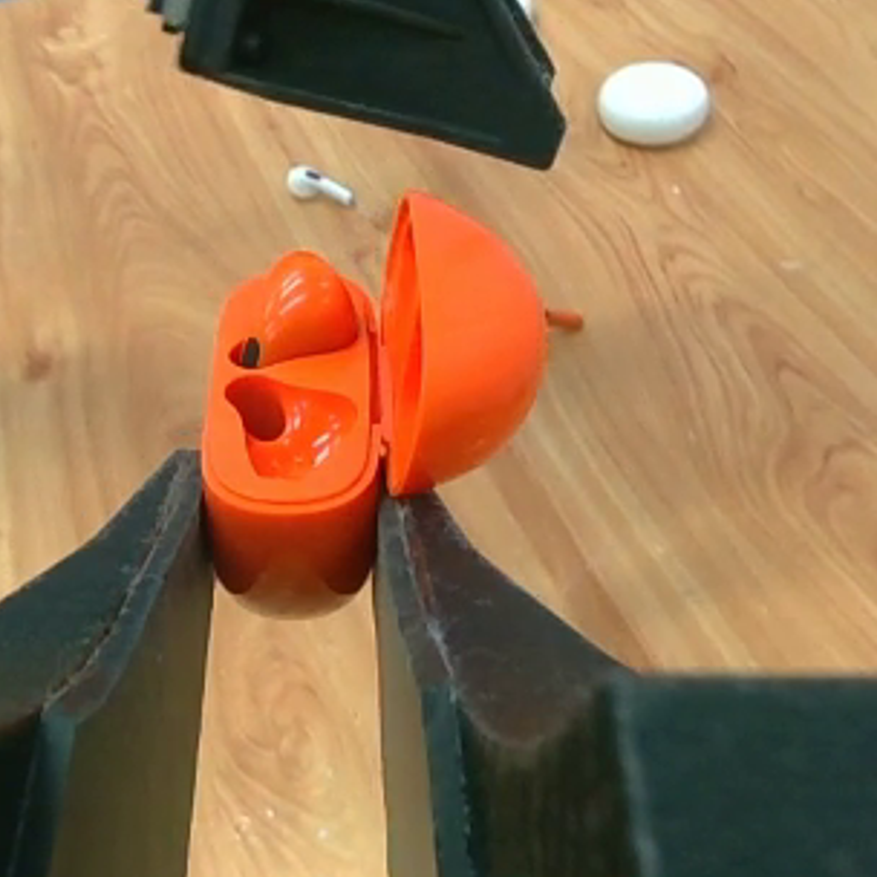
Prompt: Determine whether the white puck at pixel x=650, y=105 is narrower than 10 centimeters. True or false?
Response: true

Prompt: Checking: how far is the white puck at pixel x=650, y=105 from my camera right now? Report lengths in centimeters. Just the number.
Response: 50.3

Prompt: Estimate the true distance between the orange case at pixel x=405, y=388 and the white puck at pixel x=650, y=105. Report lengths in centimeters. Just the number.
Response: 41.5

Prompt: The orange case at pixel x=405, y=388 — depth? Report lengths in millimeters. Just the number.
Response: 125

